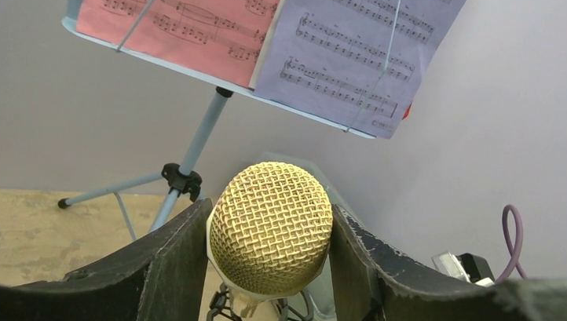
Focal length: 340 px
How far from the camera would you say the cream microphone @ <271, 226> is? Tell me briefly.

11.2 centimetres.

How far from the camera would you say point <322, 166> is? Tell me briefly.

101.8 centimetres.

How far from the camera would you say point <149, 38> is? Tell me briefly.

36.6 centimetres.

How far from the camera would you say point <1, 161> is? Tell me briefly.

62.1 centimetres.

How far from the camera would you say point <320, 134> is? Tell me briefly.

101.9 centimetres.

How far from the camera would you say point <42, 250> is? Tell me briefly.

59.4 centimetres.

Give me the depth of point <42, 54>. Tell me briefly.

55.0 centimetres, roughly.

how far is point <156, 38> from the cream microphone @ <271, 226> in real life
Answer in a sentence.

It's about 32.8 centimetres.

